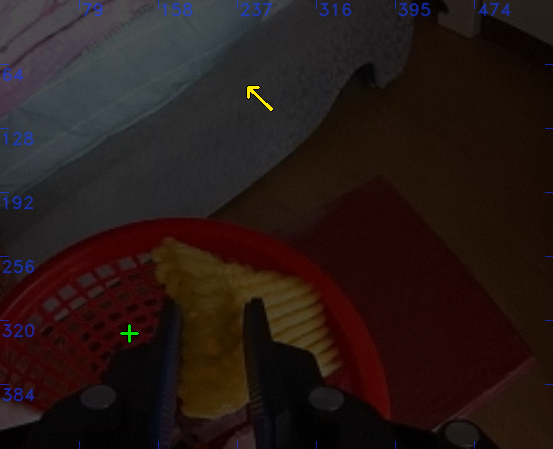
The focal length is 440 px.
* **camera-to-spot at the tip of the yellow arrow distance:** 791 millimeters.
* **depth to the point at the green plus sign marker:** 255 millimeters.
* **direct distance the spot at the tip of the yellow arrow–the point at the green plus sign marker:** 625 millimeters.
